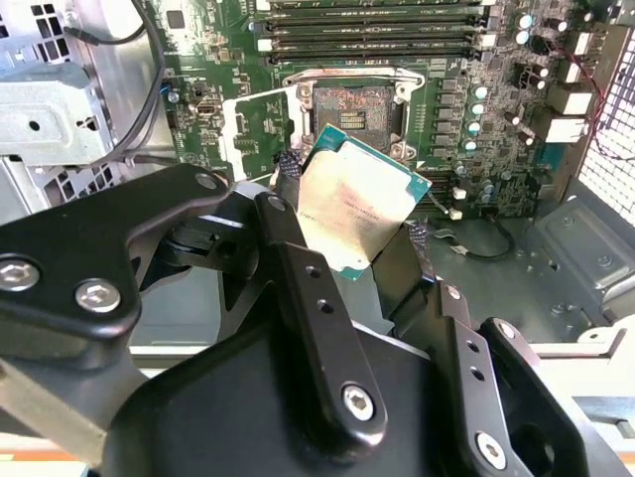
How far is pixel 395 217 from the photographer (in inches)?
5.74

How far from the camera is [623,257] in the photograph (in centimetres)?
22.7

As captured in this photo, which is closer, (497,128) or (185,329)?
(185,329)

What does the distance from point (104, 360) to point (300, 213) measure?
0.302 ft

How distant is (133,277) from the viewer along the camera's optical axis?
69mm

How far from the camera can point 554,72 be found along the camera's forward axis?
276 mm

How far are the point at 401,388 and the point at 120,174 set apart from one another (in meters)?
0.344

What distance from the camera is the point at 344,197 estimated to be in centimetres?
14.3

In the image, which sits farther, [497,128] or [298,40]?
[497,128]

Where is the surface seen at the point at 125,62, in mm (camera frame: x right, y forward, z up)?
(-144, 295, 132)

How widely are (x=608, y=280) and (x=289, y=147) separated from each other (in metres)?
0.232

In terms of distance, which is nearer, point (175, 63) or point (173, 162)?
point (175, 63)

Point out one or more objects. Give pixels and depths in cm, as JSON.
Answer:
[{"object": "cpu", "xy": [355, 199], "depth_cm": 14.2}]

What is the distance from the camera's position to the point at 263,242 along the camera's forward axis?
9.8 cm

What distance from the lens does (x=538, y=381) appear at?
9.3 cm

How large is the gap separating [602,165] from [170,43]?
12.09 inches

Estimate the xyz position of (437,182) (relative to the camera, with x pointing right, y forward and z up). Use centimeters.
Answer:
(10.0, 32.6, 4.5)

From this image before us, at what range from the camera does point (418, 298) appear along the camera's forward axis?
12.3 centimetres
